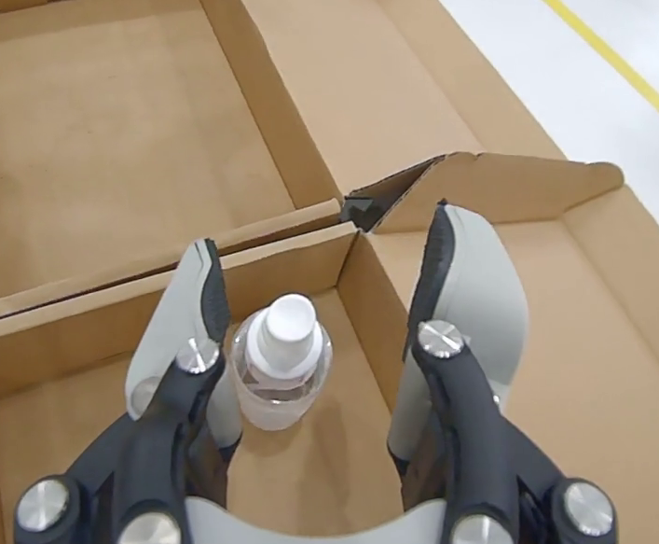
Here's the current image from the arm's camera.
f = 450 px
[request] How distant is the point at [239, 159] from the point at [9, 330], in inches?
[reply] About 7.3 in apart.
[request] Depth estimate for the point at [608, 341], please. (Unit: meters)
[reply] Its depth is about 0.295 m.
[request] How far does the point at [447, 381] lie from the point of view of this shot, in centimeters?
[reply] I'd say 8.2 cm.
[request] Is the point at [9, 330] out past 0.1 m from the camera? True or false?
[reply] True.
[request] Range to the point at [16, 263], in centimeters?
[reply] The depth is 27.3 cm.
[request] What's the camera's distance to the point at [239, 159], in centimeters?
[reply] It's about 32.7 cm away.
